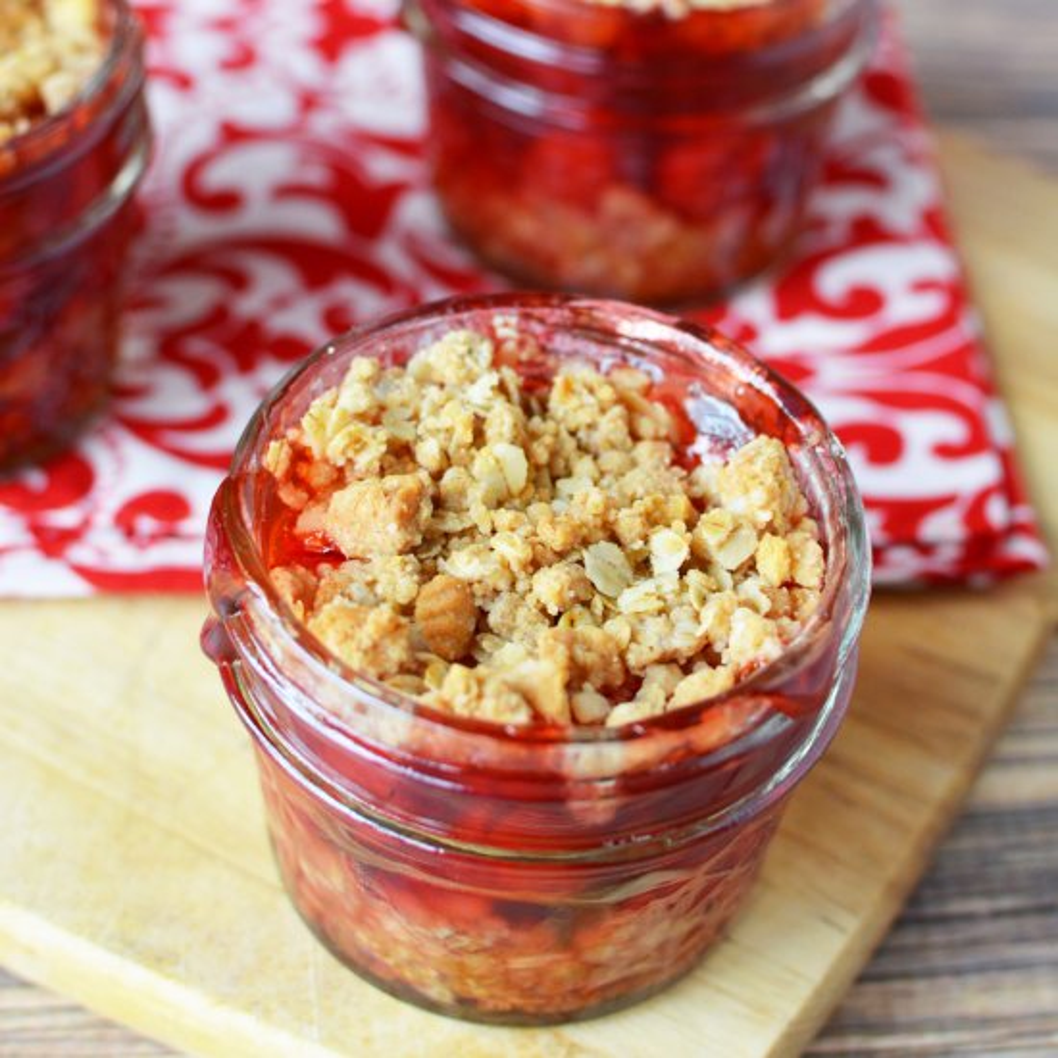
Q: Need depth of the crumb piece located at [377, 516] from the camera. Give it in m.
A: 0.295 m
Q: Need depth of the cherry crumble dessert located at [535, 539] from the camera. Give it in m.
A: 0.298 m
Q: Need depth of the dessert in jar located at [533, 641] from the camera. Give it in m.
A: 0.290 m
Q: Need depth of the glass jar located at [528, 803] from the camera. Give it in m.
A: 0.278 m
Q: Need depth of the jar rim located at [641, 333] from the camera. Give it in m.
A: 0.321 m
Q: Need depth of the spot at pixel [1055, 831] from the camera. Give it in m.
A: 0.356 m
